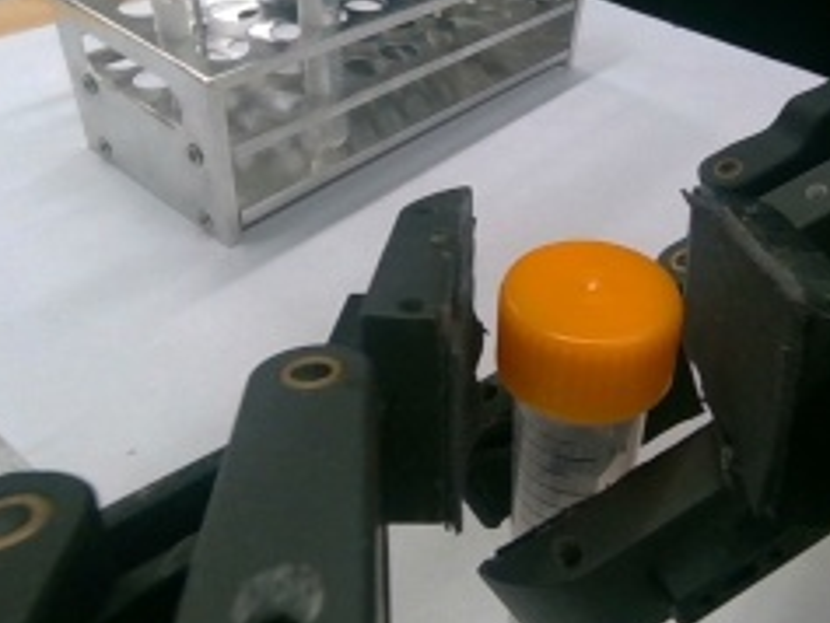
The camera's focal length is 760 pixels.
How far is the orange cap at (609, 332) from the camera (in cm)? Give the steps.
Physical size ≈ 2.0 cm
Endpoints: (499, 332), (677, 332)
Apparent size = 677 - 499 = 178 px
Distance from the camera = focal length × physical size / apparent size = 760 × 2.0 / 178 = 8.5 cm
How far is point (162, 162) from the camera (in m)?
0.30
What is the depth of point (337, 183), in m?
0.34
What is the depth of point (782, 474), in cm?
7.3
